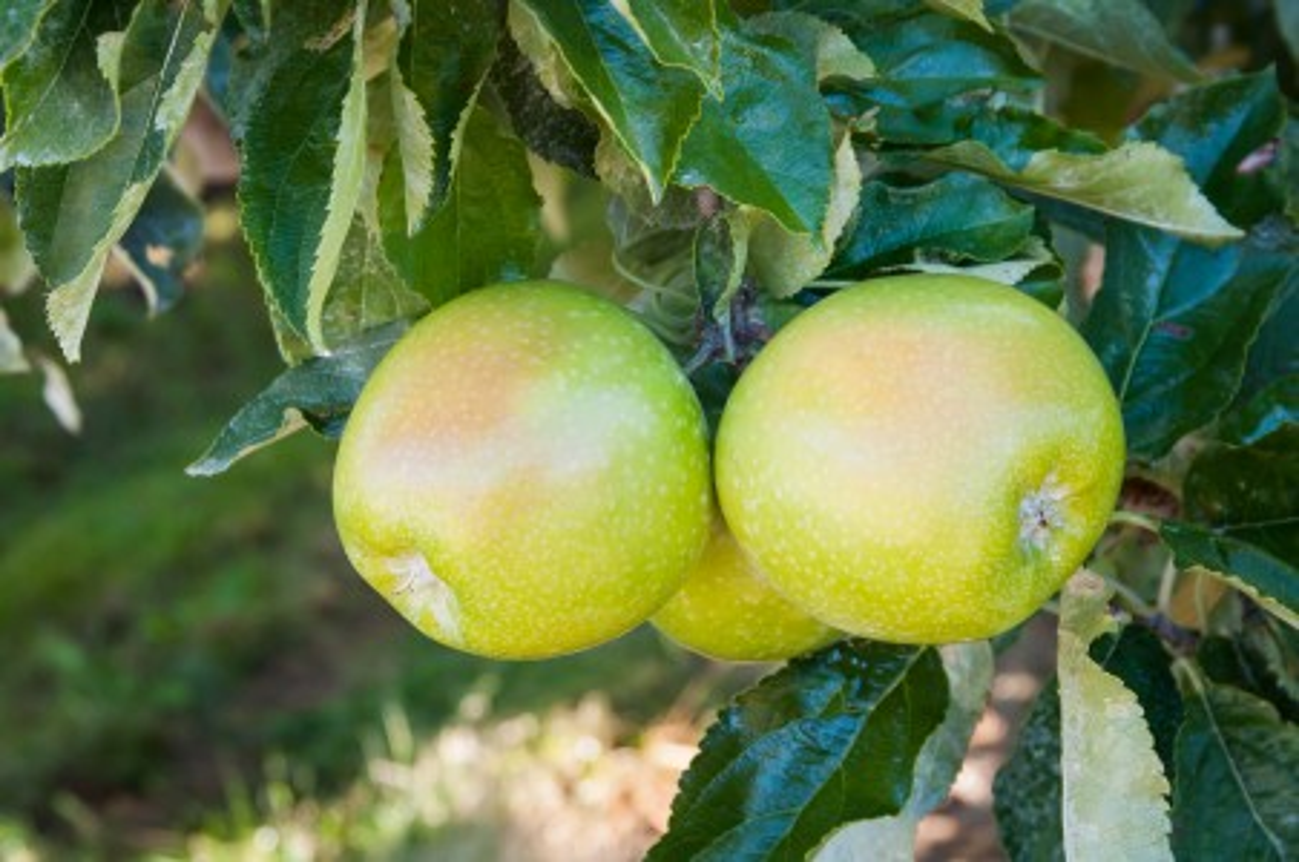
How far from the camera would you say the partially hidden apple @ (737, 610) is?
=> approx. 517 millimetres
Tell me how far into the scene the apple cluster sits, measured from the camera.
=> approx. 479 millimetres
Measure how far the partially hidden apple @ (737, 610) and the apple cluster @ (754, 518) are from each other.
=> approx. 43 millimetres
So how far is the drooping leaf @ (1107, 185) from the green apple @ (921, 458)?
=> approx. 88 millimetres
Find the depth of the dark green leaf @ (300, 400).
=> approx. 514 millimetres
